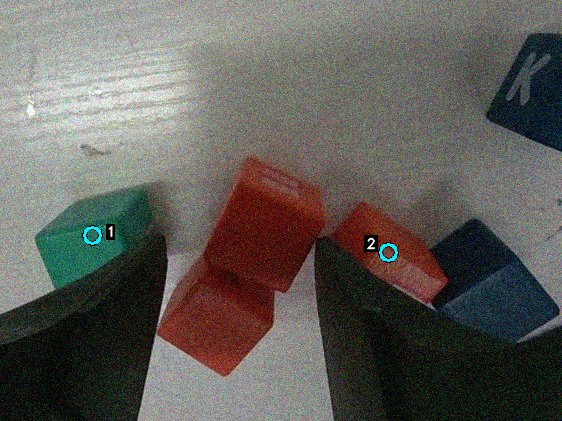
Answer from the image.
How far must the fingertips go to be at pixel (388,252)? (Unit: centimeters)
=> 4.7
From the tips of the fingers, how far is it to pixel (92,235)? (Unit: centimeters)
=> 4.6
